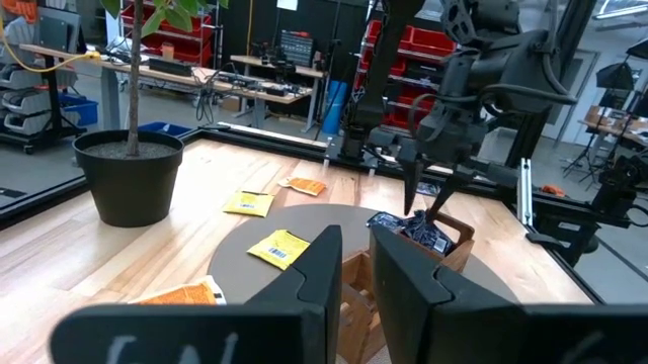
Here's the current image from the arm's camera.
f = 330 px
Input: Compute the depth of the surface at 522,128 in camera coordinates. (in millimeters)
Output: 696 millimeters
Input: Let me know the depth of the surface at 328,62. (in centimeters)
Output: 363.6 centimeters
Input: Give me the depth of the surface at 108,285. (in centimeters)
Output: 31.7 centimeters
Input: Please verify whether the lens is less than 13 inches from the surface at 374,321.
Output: yes
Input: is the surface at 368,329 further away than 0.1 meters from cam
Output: yes
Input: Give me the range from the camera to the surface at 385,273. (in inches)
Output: 3.4 inches
